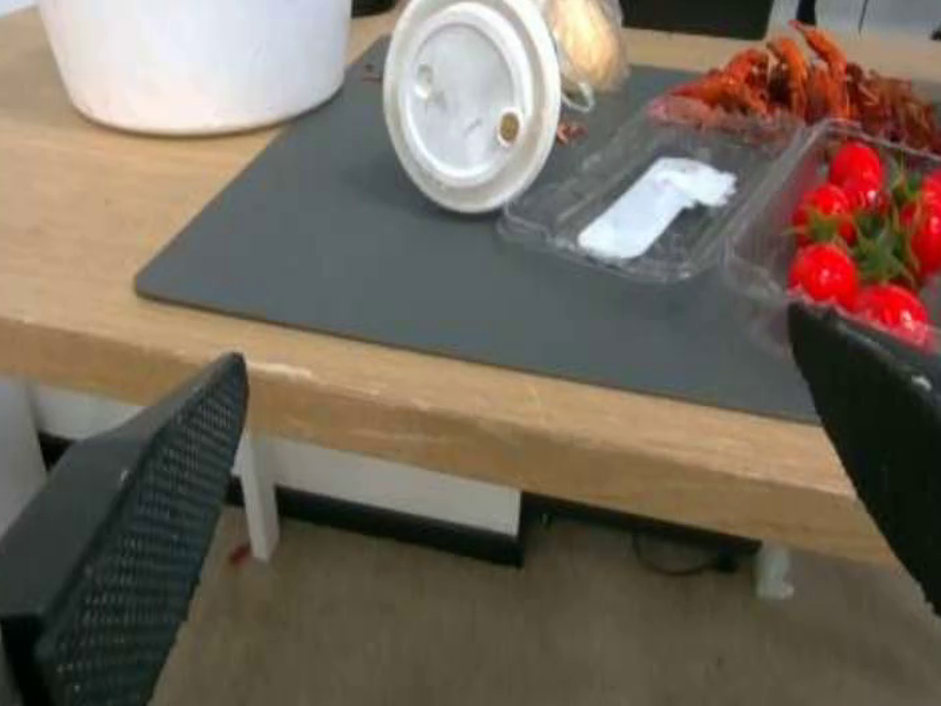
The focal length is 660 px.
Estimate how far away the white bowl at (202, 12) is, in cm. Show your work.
True size ≈ 18.6 cm
Edges: (41, 12), (350, 12)
Size in pixels = 350 - 41 = 309 px
Distance = focal length * true size / size in pixels = 660 * 18.6 / 309 = 39.7 cm
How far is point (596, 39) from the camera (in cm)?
49.5
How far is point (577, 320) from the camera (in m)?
0.276
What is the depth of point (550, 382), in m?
0.246
